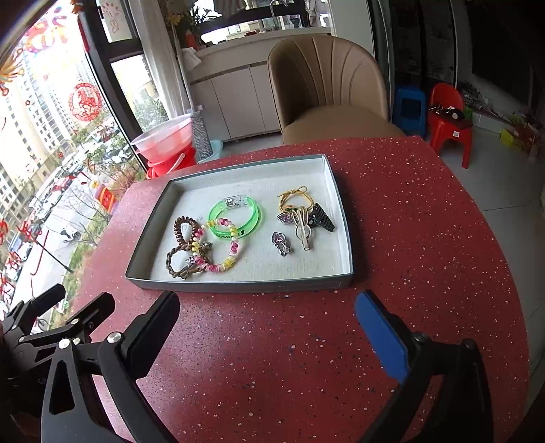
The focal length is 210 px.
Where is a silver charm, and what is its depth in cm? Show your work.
Position in the image: (279, 239)
Opposite edges: (274, 232), (287, 253)
Size in pixels = √((287 - 274)² + (253 - 232)²) = 25 px
True size ≈ 3.2 cm
Distance = focal length · true size / size in pixels = 210 · 3.2 / 25 = 26.9 cm
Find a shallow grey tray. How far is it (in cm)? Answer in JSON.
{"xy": [260, 270], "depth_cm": 24.6}
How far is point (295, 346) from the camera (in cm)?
18.6
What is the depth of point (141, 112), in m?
1.080
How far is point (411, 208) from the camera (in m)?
0.256
